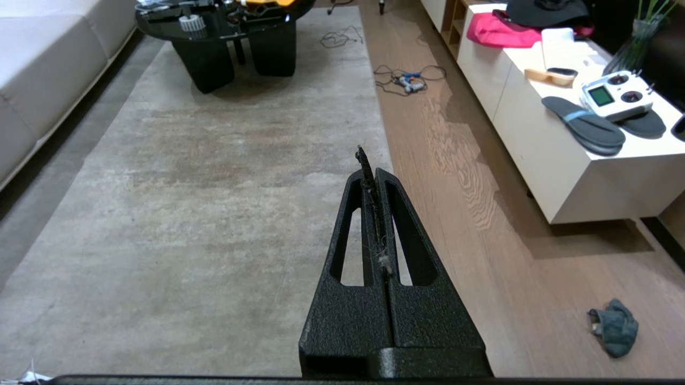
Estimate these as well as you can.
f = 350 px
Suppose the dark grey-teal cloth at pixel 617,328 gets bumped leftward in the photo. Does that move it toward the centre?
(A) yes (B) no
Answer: A
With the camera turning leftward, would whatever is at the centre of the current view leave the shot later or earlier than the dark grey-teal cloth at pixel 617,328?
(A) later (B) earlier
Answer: A
